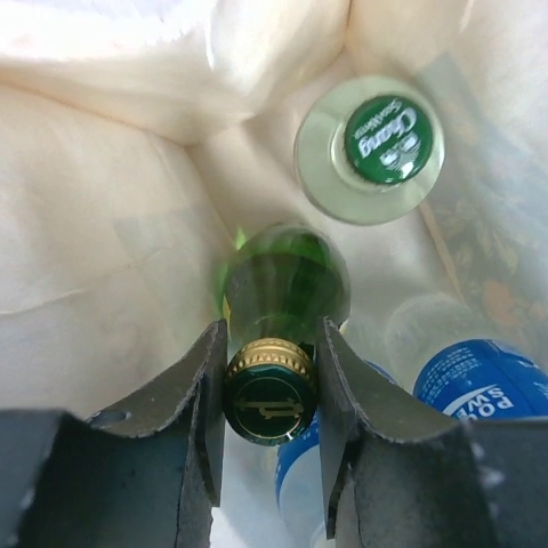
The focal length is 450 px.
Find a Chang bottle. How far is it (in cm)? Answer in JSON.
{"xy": [370, 151], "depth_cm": 13.4}
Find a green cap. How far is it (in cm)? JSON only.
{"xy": [388, 134], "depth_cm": 13.2}
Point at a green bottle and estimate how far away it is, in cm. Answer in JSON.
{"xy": [287, 279], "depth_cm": 17.6}
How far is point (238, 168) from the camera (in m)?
0.30
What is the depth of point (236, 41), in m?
0.10
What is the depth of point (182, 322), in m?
0.17
